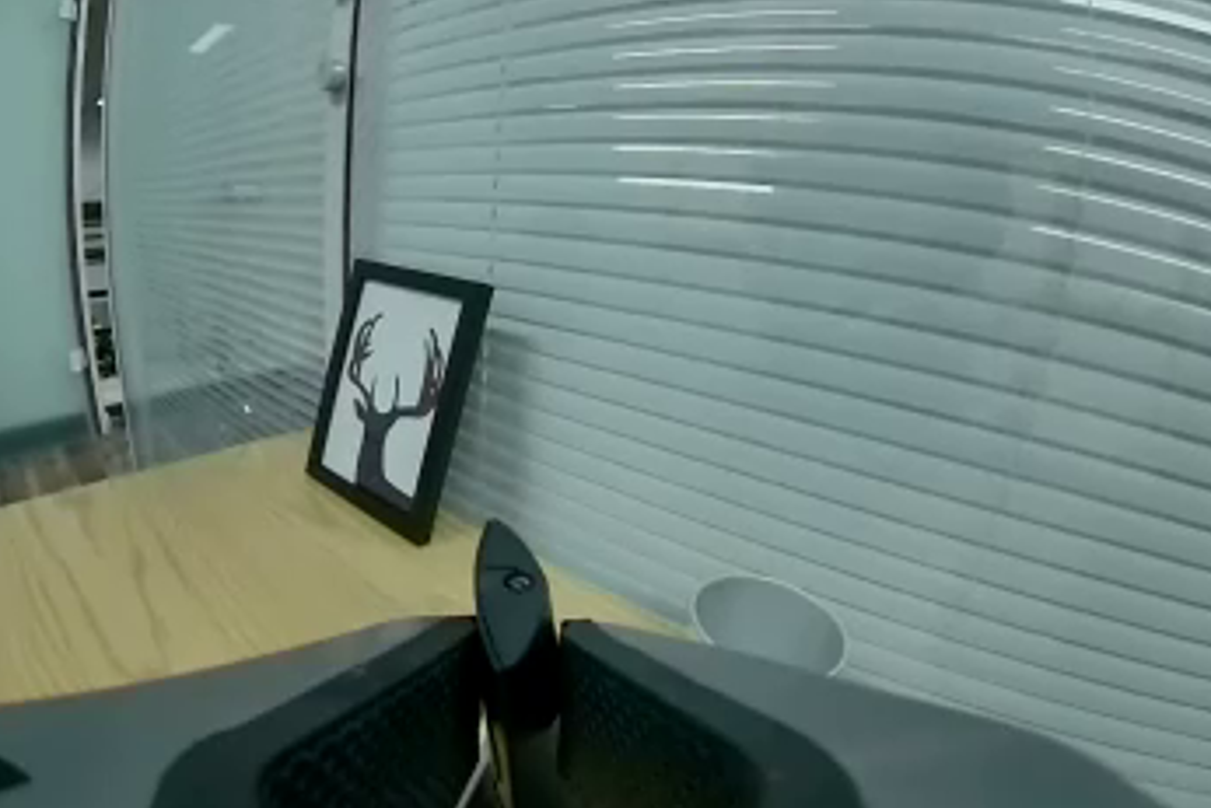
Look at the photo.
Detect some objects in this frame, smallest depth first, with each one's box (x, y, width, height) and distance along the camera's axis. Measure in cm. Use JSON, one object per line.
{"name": "white cup", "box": [693, 577, 154, 98], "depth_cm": 23.9}
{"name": "black picture frame", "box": [308, 259, 186, 287], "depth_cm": 39.3}

